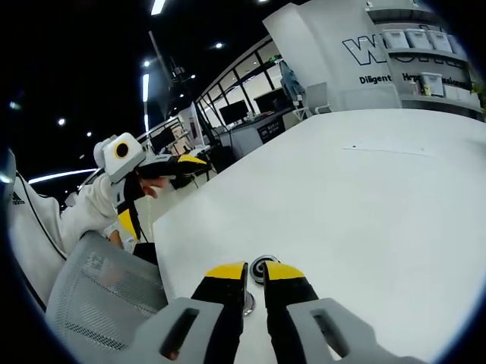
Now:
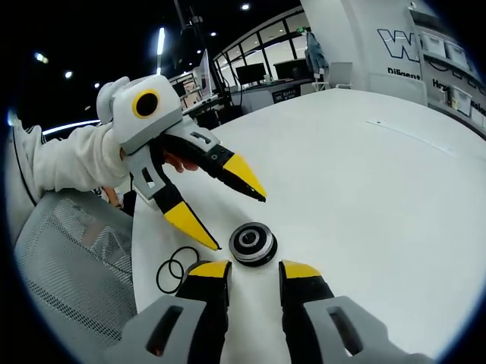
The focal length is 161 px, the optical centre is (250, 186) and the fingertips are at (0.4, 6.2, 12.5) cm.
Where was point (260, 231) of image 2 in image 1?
[269, 260]
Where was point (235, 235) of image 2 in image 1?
[253, 265]
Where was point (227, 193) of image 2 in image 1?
[234, 233]
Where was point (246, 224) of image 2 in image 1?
[260, 257]
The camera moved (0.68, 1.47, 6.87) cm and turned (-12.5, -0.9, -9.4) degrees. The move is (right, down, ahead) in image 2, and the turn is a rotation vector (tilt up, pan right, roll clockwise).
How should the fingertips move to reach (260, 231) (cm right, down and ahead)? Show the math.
Match in image 1: (269, 260)
Lens distortion: small
Corrected for the turn = (269, 260) rotated by (12.5, 0.9, 9.4) degrees = (261, 223)
Disparity in y = 223 - 231 = -8 px, too small to triangulate
Depth by eye: about 14.2 cm
Right of the camera = (x - centre x) * depth / focal length = (260 - 250) * 14.2 / 161 = 0.9 cm
Down from the camera = (y - centre y) * depth / focal length = (231 - 186) * 14.2 / 161 = 4.0 cm
Offset = (right, down, depth) - fingertips = (0.9, 4.0, 14.2) - (0.4, 6.2, 12.5) = (0.5, -2.2, 1.7) cm
Between the fingers? no
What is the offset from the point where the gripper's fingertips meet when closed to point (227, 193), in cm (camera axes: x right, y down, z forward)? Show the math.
Match in image 1: (234, 233)
Lens distortion: small
Corrected for the turn = (234, 233) rotated by (12.5, 0.9, 9.4) degrees = (233, 194)
Disparity in x = 233 - 227 = 6 px, too small to triangulate
Depth by eye: about 23.6 cm
Right of the camera = (x - centre x) * depth / focal length = (227 - 250) * 23.6 / 161 = -3.4 cm
Down from the camera = (y - centre y) * depth / focal length = (193 - 186) * 23.6 / 161 = 1.0 cm
Offset = (right, down, depth) - fingertips = (-3.4, 1.0, 23.6) - (0.4, 6.2, 12.5) = (-3.8, -5.2, 11.1) cm
Between the fingers? no
